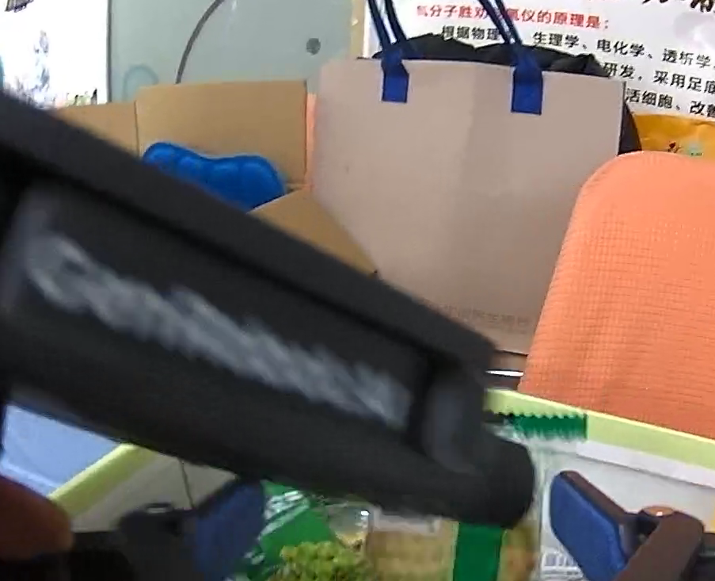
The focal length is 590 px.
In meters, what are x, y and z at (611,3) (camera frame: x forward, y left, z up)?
(0.814, -0.396, 0.477)

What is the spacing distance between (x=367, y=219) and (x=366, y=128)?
12.6 cm

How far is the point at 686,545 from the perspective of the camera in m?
0.073

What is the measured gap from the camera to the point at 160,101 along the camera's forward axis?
863mm

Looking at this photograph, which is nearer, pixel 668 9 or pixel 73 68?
pixel 668 9

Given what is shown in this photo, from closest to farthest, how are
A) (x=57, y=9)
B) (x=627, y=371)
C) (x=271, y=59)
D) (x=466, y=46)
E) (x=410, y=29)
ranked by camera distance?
1. (x=627, y=371)
2. (x=466, y=46)
3. (x=410, y=29)
4. (x=271, y=59)
5. (x=57, y=9)

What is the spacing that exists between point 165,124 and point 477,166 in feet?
1.588

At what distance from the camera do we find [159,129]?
0.874 m

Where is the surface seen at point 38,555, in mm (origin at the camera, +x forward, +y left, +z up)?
(73, 49, -38)

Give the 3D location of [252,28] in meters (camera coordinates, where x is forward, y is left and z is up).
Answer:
(1.222, 0.243, 0.590)

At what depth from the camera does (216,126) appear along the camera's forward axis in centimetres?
85.0

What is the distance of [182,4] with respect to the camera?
1.306m

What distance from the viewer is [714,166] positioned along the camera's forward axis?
53.4cm

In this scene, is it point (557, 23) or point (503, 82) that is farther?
point (557, 23)

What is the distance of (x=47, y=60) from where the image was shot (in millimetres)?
1620

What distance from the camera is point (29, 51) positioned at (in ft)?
5.449

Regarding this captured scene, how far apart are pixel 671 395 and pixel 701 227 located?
175mm

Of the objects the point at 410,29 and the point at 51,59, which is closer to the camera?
the point at 410,29

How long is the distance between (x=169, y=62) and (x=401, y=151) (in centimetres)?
90.6

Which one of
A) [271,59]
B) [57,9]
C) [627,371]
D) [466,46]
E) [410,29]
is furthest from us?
[57,9]

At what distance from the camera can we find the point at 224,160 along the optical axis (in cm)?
81.3

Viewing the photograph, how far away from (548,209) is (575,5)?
16.22 inches

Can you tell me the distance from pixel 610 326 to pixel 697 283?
0.101 meters
